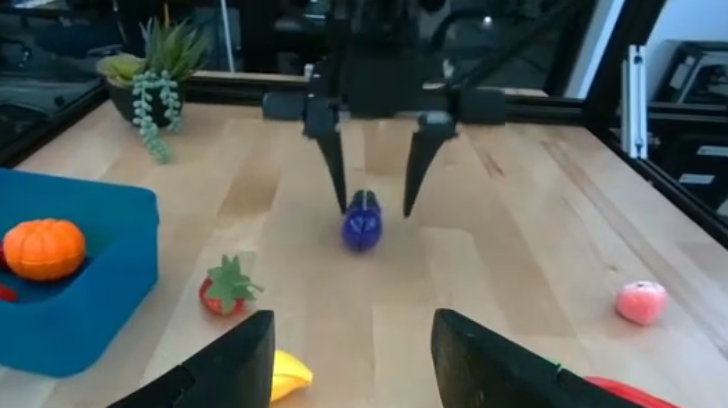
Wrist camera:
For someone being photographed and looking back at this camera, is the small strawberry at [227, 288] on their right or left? Right.
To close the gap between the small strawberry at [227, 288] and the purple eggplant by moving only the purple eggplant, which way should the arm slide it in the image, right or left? Left.
